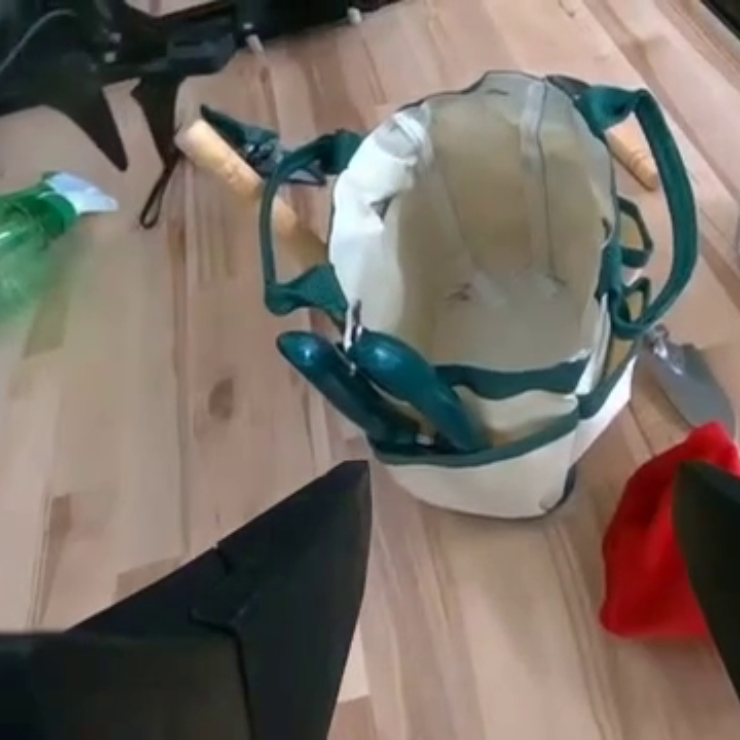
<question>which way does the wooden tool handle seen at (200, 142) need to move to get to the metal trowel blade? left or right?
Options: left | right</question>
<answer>right</answer>
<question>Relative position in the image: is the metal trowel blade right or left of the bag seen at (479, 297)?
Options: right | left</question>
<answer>right</answer>
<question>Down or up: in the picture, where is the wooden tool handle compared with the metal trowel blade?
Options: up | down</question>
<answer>up</answer>
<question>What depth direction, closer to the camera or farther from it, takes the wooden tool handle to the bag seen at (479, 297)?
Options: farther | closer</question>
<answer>farther</answer>
